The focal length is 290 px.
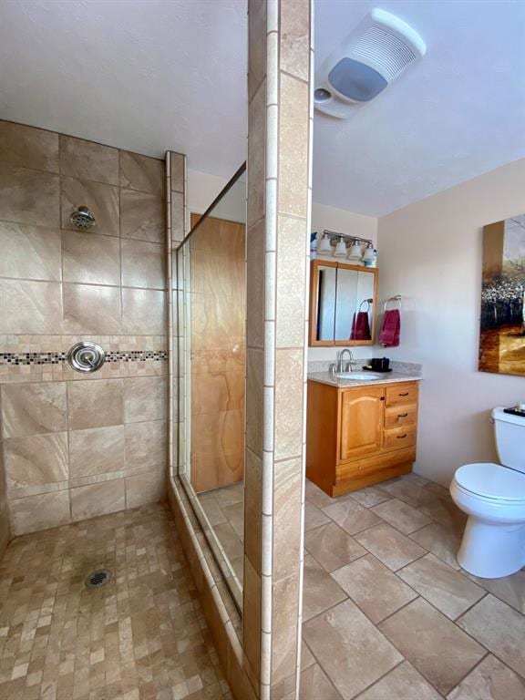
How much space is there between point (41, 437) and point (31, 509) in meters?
0.45

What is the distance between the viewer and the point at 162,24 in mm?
1064

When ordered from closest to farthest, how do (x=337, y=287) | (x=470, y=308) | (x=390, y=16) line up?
(x=390, y=16) → (x=470, y=308) → (x=337, y=287)

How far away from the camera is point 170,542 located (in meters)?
1.71

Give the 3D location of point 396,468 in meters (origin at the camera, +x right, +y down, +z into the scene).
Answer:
(1.16, 1.03, 2.51)

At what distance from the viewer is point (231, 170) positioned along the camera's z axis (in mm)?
2057

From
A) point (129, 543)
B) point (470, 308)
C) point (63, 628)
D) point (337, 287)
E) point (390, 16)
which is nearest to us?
point (390, 16)

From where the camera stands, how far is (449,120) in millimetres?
1524

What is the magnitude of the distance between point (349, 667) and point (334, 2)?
7.83 ft

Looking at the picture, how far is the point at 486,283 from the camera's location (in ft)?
6.68

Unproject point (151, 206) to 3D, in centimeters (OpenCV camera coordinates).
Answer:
(-75, -97, 196)

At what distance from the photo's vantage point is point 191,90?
4.45 ft

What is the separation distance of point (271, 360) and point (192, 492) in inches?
57.2

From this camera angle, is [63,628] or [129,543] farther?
[129,543]

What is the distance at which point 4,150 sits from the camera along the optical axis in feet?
5.22

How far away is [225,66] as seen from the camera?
1229 millimetres

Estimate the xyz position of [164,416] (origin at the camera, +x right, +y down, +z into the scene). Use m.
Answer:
(-0.70, 0.47, 2.09)

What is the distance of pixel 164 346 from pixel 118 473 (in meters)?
0.91

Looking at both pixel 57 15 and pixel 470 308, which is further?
pixel 470 308

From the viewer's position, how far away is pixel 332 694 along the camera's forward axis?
103cm

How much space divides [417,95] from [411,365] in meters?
1.90

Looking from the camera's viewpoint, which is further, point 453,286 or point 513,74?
point 453,286

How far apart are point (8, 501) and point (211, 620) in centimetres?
141
